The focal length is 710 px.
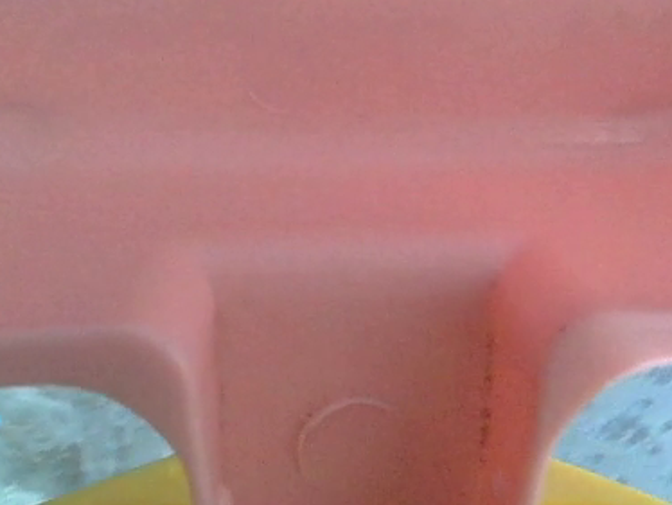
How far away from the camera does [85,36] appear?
7.3 cm

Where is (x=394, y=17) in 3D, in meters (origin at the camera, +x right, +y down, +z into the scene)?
(0.006, -0.025, 0.073)

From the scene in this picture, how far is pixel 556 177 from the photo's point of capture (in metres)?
0.065

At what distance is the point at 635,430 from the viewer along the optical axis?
0.802 m

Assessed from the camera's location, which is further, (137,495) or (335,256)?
(137,495)

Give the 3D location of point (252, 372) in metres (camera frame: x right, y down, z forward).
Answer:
(-0.006, 0.009, 0.055)

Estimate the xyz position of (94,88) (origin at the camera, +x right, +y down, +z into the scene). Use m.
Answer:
(-0.026, -0.017, 0.074)

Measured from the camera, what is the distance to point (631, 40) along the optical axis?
0.073 m

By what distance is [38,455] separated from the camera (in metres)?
0.501

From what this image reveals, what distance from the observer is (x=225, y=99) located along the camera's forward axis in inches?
2.93

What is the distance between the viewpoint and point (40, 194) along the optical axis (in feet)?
0.201

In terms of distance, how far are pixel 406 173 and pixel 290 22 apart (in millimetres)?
22

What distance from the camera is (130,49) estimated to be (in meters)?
0.073

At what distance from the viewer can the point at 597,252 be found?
5.5 centimetres

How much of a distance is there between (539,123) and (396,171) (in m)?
0.019

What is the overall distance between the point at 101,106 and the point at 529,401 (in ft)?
0.170

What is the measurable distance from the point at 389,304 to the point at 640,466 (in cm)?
84.7
